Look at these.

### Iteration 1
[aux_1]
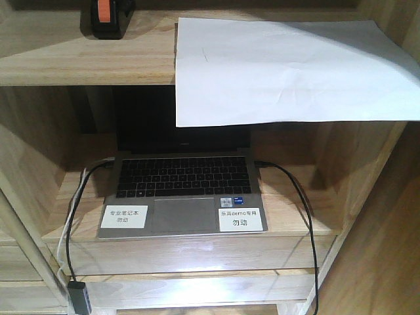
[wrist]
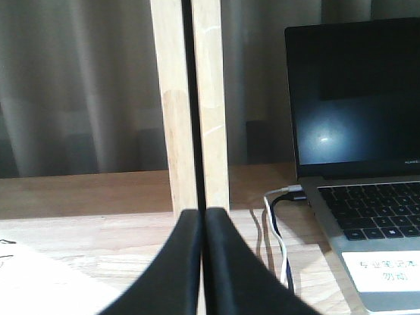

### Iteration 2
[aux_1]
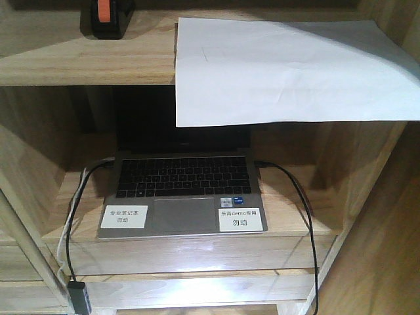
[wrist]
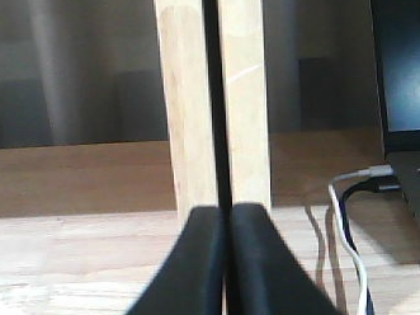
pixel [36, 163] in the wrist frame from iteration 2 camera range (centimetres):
58.2
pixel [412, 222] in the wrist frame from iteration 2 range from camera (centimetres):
44.2
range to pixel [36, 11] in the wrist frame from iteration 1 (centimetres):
57.2
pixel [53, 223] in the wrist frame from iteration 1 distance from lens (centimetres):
47.3
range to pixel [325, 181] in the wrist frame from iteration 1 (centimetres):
50.2
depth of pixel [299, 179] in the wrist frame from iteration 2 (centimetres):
51.1
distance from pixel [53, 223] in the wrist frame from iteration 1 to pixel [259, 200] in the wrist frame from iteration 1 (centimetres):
26.5
